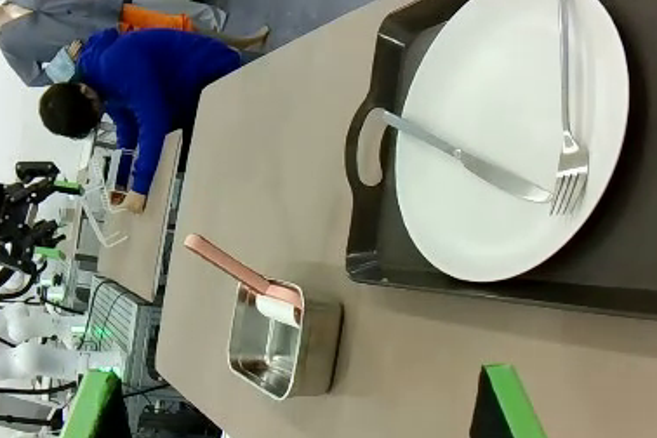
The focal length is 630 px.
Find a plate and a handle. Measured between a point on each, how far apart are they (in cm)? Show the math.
Plate: at (482, 92), depth ≈ 53.3 cm
Handle: at (193, 240), depth ≈ 67.3 cm
Gap in the image plane ≈ 30.8 cm
Depth gap = 67.3 - 53.3 = 14.0 cm
Distance = √(gap in the image plane² + depth gap²) = √(30.8² + 14.0²) = 33.8 cm
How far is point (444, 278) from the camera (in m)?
0.543
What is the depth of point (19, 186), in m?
0.779
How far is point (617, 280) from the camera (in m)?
0.389
